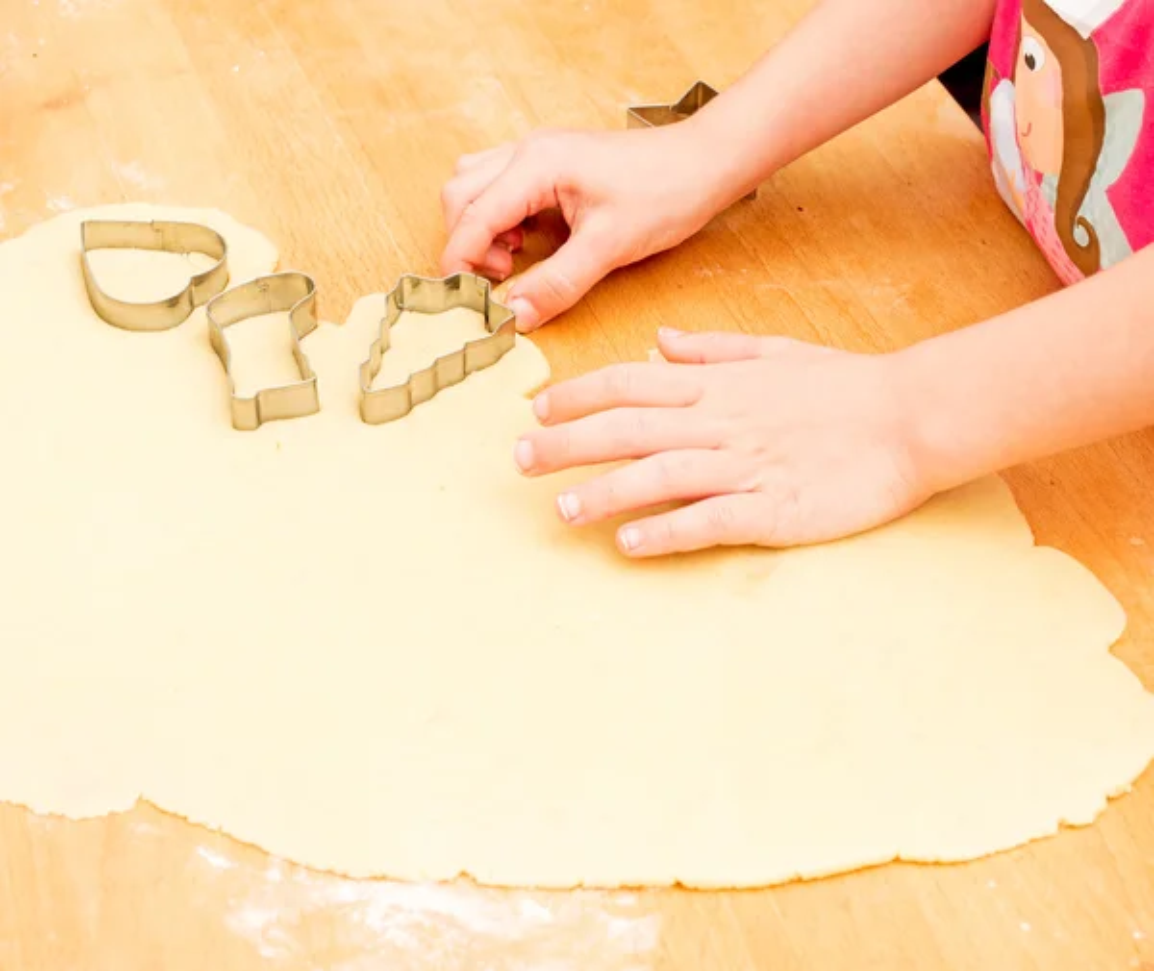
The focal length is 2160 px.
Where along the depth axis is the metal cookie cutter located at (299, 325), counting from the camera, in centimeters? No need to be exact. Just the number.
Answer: 72
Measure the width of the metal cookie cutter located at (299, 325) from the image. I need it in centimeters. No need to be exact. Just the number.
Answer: 4
